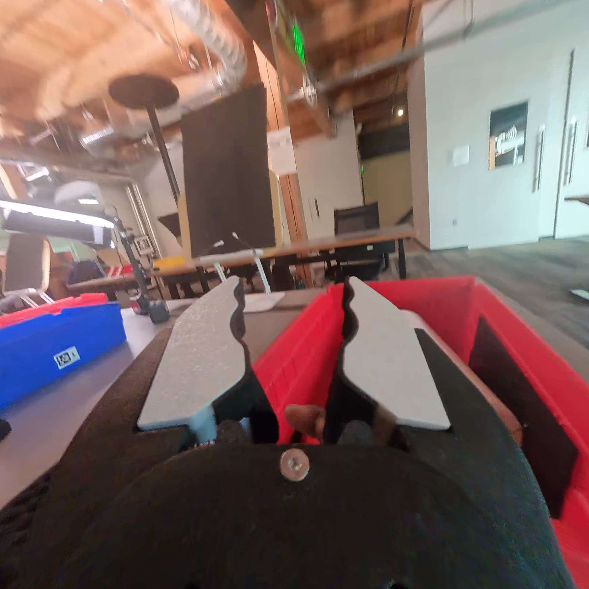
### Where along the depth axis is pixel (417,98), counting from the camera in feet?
13.8 feet

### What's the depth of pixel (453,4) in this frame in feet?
10.8 feet

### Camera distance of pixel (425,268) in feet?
11.5 feet

